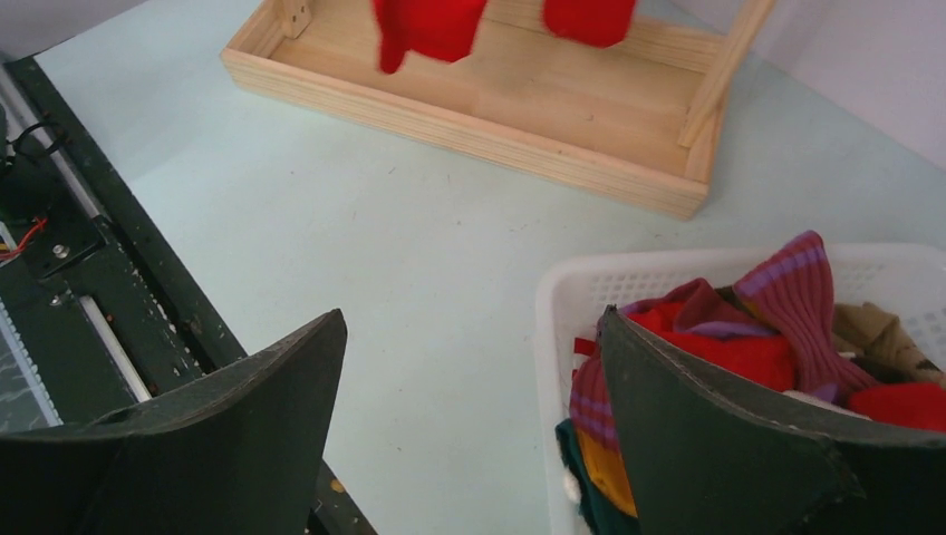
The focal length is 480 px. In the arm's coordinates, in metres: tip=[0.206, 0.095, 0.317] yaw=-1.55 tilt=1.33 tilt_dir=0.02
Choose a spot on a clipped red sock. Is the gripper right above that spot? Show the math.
Clipped red sock: at (428, 27)
Going straight down, the gripper lands at: (477, 434)
Error right in the image ≈ -0.039 m
Error up in the image ≈ 0.308 m
Image right, in the arm's axes = (cos(yaw), sin(yaw)) = (cos(-1.55), sin(-1.55)) = (0.021, -1.000)
Image up, in the arm's axes = (-sin(yaw), cos(yaw)) = (1.000, 0.021)
Move = error right × image right + error up × image up = -0.039 × (0.021, -1.000) + 0.308 × (1.000, 0.021) = (0.307, 0.045) m
Goal = tip + move = (0.206, 0.095) + (0.307, 0.045) = (0.513, 0.140) m
Length of the move = √(0.307² + 0.045²) = 0.310 m
Lined up (within 0.02 m)? 0.310 ≥ 0.02, so no
